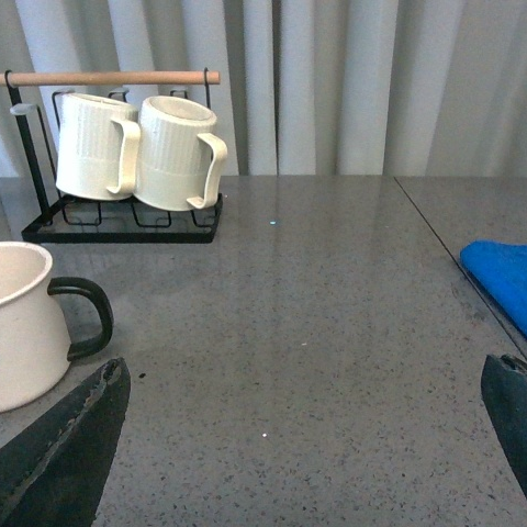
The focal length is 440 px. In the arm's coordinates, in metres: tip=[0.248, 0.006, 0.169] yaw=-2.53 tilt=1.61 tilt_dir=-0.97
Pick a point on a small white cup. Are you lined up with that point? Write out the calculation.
Small white cup: at (99, 129)
Spot straight below the gripper: below the picture
Error right in the picture ≈ -0.165 m
Error up in the picture ≈ 0.370 m
Picture right, in the arm's axes = (cos(yaw), sin(yaw)) = (cos(-2.53), sin(-2.53)) = (-0.819, -0.574)
Picture up, in the arm's axes = (-sin(yaw), cos(yaw)) = (0.574, -0.819)
Move = error right * picture right + error up * picture up = -0.165 * (-0.819, -0.574) + 0.370 * (0.574, -0.819) = (0.348, -0.208) m
Target = tip + move = (0.248, 0.006) + (0.348, -0.208) = (0.596, -0.202) m
Length of the move = sqrt(0.348^2 + (-0.208)^2) = 0.405 m
Lined up (within 0.02 m)? 0.405 >= 0.02, so no
